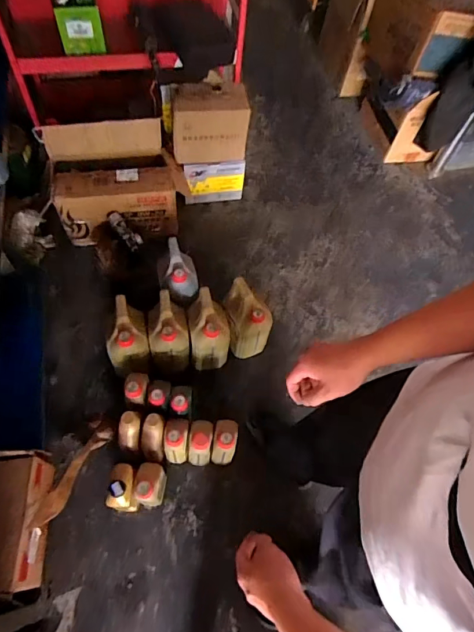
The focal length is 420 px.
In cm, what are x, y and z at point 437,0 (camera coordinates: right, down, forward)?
(93.5, -147.5, 196.0)

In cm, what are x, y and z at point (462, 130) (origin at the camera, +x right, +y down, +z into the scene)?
(103.9, -85.4, 193.5)

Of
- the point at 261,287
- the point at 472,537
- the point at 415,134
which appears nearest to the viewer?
the point at 472,537

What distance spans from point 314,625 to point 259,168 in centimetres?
189.1

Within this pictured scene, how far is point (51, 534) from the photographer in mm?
1168

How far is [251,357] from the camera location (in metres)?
1.542

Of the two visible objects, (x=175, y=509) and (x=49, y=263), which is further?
(x=49, y=263)

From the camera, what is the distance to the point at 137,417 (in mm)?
1183

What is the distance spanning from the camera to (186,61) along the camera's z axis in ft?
4.986

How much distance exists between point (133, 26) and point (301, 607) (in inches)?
68.81

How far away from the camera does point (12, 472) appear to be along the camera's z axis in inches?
42.33

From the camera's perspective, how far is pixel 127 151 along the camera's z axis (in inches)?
64.72

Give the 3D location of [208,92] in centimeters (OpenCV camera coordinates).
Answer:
(-10.9, -84.7, 159.9)

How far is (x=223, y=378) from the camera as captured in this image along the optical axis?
1.531m

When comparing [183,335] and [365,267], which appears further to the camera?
[365,267]

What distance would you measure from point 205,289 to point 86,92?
3.574 feet

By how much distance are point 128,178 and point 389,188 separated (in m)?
1.214

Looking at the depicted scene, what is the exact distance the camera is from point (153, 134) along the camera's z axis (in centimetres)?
162.0

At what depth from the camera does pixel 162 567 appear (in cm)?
119.4

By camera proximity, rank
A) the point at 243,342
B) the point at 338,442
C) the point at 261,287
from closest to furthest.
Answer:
1. the point at 338,442
2. the point at 243,342
3. the point at 261,287

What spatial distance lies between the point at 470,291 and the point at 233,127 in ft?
4.421

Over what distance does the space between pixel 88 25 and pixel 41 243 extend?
2.470 feet

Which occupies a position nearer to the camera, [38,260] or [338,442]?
[338,442]
